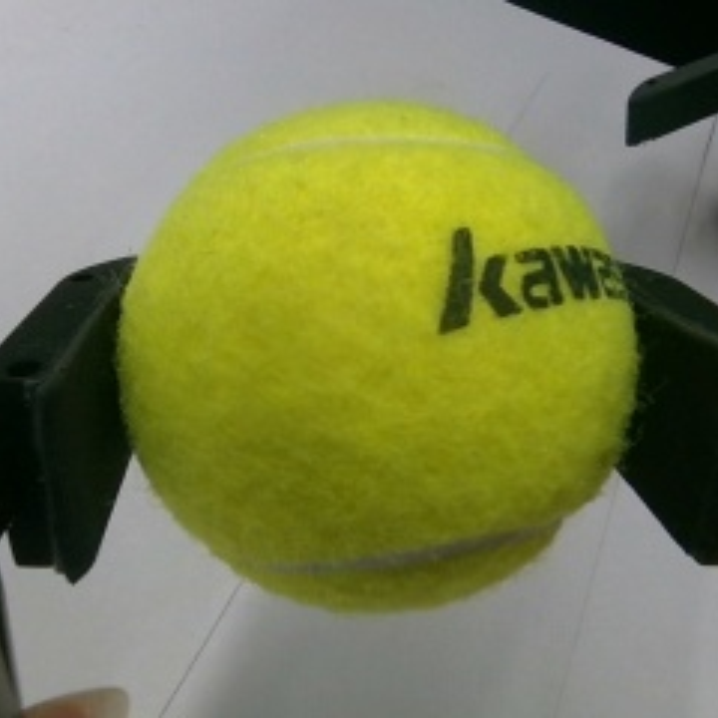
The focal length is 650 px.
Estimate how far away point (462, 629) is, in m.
0.18
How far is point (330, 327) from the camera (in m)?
0.07
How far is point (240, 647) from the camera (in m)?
0.17
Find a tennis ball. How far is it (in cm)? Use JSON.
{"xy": [378, 342], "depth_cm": 6.7}
